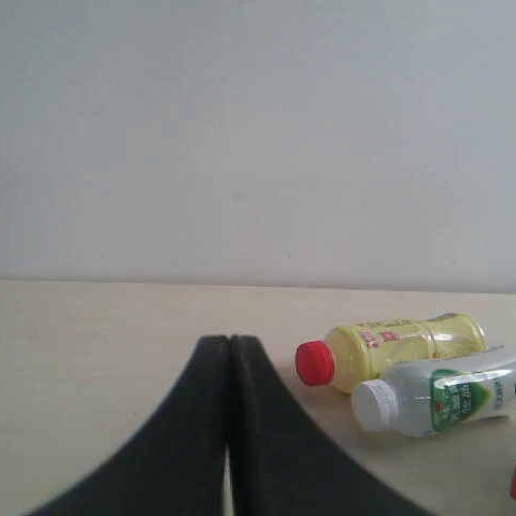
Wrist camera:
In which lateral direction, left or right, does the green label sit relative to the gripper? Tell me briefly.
Should be right.
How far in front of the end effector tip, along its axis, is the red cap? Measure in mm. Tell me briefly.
Roughly 315 mm ahead of the tips.
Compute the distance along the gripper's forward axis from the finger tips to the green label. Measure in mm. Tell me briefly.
I'd say 269 mm.
